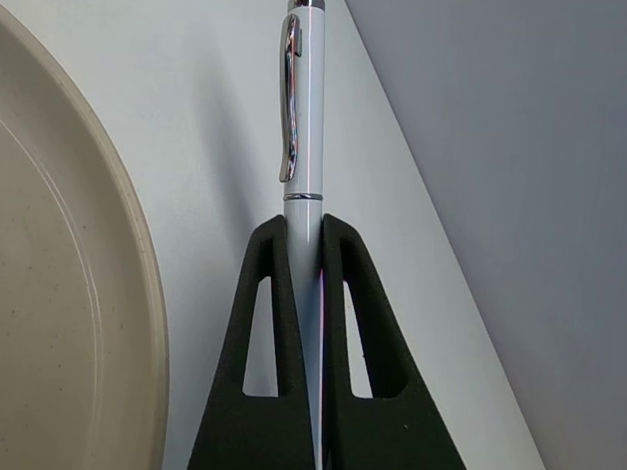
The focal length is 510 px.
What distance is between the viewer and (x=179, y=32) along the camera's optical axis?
0.185m

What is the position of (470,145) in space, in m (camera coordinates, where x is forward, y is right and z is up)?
(0.192, 0.055, 0.032)

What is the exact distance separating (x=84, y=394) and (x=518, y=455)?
0.493ft

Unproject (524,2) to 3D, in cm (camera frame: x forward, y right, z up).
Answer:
(16.8, 6.3, 7.1)

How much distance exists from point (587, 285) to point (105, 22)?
179 mm

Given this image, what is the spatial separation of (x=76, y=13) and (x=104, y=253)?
91mm

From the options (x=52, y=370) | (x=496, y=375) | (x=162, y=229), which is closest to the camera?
(x=52, y=370)

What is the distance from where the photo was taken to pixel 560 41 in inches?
6.35

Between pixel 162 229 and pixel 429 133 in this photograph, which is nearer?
pixel 162 229

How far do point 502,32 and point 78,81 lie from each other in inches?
5.40

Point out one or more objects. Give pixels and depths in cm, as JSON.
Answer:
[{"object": "pen", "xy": [305, 103], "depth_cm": 13.3}]

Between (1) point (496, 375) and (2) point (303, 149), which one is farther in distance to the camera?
(1) point (496, 375)

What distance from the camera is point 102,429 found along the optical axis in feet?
0.388

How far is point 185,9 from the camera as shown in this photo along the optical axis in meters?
0.190

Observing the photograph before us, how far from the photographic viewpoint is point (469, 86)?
0.619ft

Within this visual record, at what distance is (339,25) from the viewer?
8.82 inches

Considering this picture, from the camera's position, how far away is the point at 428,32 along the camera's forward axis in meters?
0.198

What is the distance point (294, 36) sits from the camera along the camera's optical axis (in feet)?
0.437
